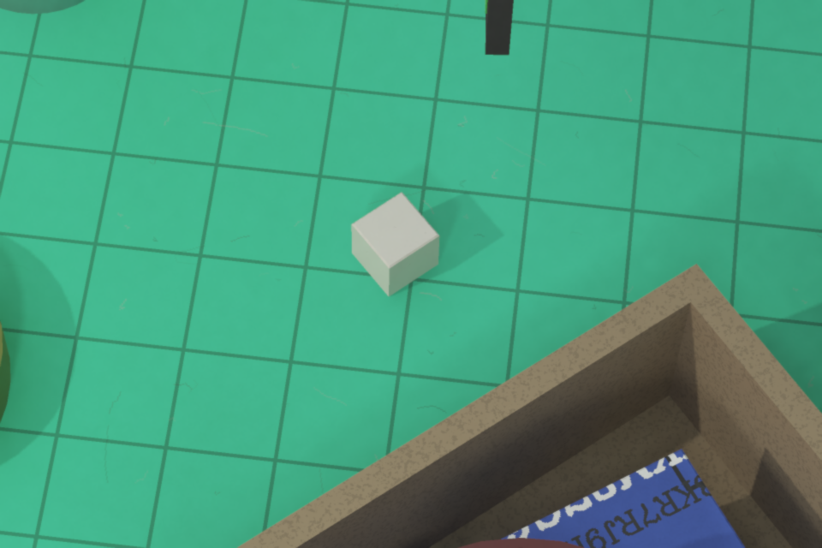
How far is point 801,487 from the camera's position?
2.925 ft

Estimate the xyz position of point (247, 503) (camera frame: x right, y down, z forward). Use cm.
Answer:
(-5.8, 8.1, 93.5)

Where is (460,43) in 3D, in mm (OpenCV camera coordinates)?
(19, -89, 1029)

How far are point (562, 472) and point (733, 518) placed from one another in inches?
2.45

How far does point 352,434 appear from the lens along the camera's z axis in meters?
0.949

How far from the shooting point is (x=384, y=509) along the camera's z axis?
2.848ft

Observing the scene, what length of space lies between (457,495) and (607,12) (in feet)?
0.759

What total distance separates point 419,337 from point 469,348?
0.73 inches

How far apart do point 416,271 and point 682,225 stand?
103 mm

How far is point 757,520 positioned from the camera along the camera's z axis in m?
0.932

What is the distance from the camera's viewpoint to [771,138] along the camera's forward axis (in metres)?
1.010

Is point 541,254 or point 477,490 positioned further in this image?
point 541,254

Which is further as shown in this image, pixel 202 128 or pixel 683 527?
pixel 202 128

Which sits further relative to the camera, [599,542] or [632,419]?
[632,419]

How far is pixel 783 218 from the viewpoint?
3.259 feet

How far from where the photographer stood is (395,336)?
968 mm

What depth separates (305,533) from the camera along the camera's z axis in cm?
84.9
